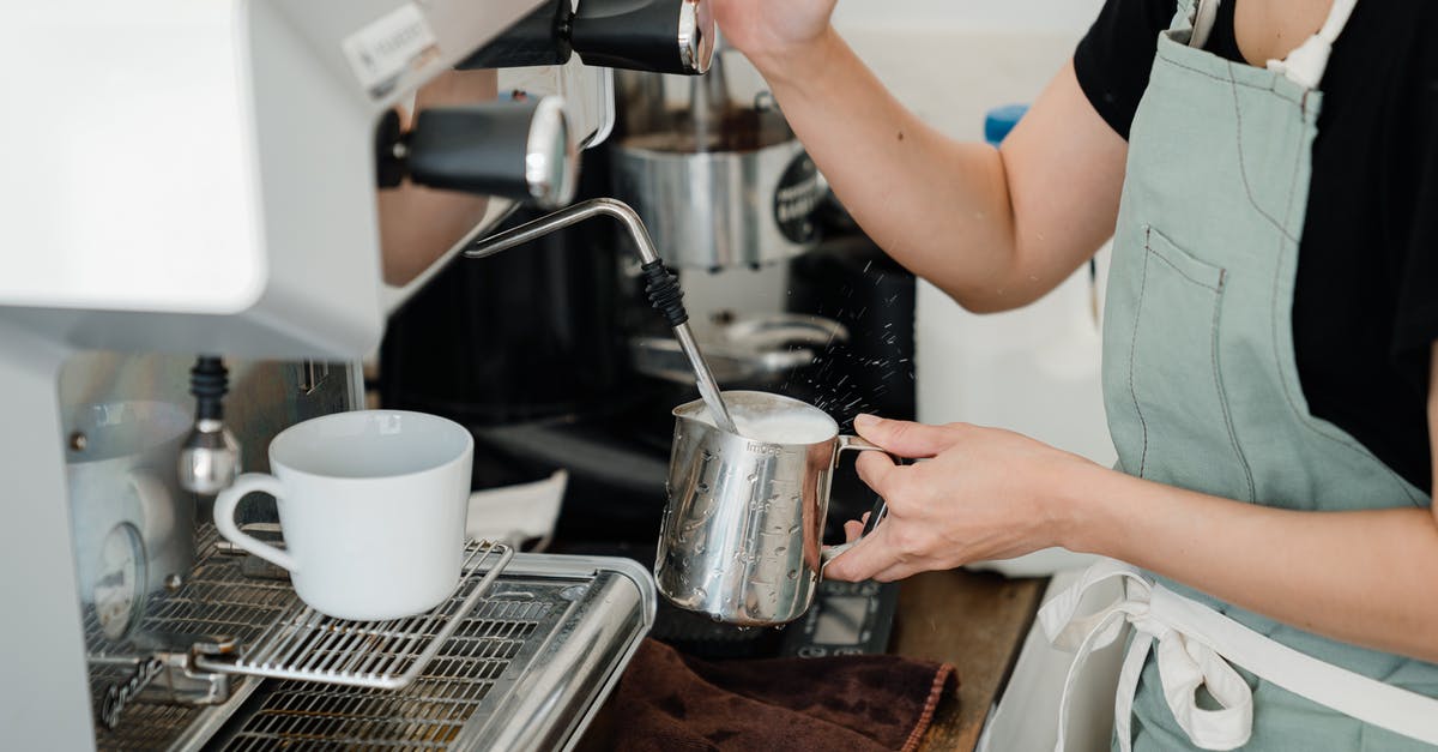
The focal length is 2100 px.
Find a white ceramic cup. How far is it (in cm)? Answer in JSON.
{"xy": [364, 512], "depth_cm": 84.1}
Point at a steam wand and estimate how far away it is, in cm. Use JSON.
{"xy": [652, 283], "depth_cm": 90.0}
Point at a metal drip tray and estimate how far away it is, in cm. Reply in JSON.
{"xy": [445, 696], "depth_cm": 91.6}
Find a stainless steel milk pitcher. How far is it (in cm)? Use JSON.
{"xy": [747, 513], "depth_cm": 92.5}
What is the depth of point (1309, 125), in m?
0.915
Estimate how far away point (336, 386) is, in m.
0.998
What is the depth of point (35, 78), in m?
0.692
